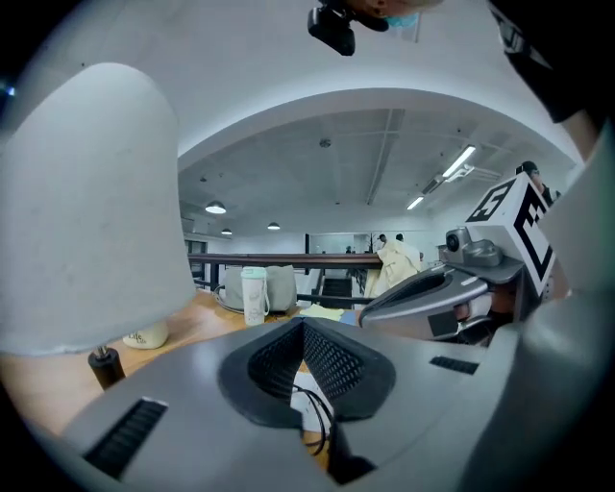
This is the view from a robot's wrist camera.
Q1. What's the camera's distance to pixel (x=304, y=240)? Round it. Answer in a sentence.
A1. That's 5.5 m.

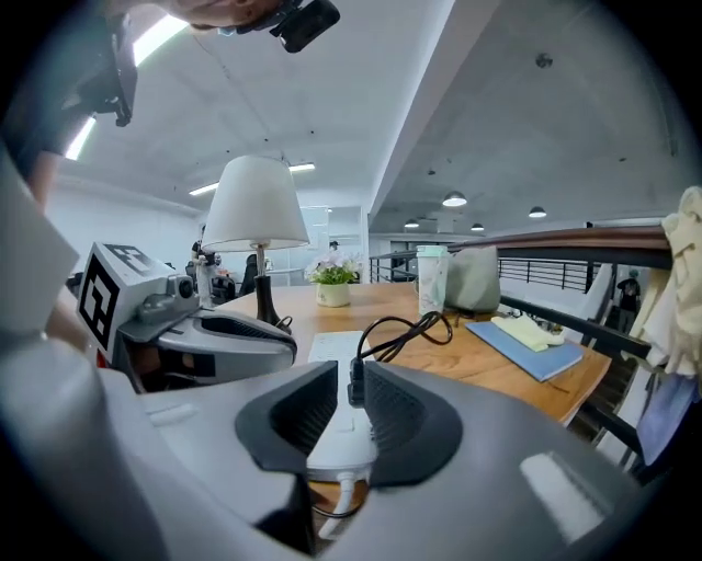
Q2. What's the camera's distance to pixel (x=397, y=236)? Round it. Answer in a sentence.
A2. That's 5.8 m.

